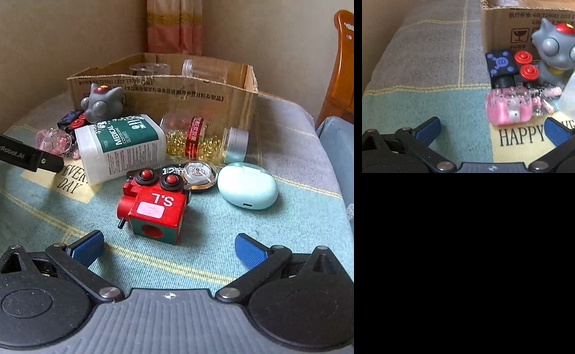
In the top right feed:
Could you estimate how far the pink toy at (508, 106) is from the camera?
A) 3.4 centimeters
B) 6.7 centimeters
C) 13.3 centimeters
C) 13.3 centimeters
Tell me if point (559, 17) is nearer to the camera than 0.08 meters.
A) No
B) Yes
A) No
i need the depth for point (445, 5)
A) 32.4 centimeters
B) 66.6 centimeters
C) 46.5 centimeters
A) 32.4 centimeters
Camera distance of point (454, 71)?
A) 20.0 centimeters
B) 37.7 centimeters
A) 20.0 centimeters
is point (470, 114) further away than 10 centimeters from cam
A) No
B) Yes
B) Yes
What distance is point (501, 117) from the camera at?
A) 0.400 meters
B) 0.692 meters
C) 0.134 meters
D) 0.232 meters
C) 0.134 meters
